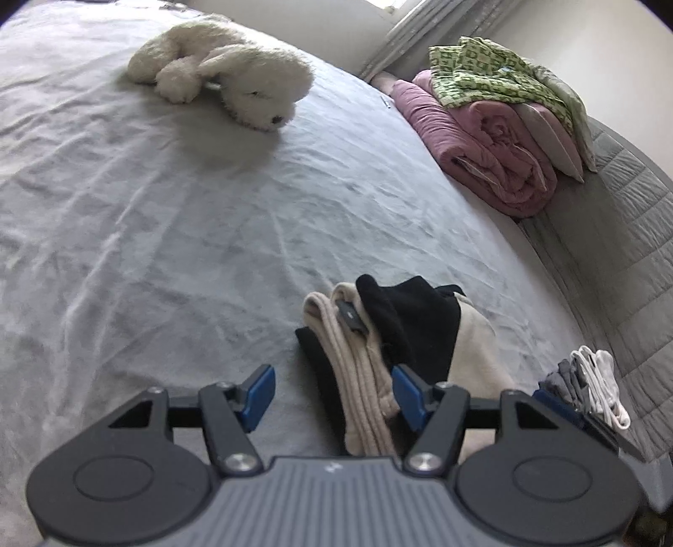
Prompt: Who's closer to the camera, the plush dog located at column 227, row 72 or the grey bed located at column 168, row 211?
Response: The nearer one is the grey bed.

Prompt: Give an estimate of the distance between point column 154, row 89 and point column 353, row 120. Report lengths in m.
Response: Just about 0.454 metres.

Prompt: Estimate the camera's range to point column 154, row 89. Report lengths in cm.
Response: I'd estimate 29.5 centimetres.

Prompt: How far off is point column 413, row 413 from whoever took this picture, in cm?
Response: It's roughly 10.8 centimetres from the lens.

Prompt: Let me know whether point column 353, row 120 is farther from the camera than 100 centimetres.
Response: No

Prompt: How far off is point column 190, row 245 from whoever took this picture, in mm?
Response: I'd say 209 millimetres.

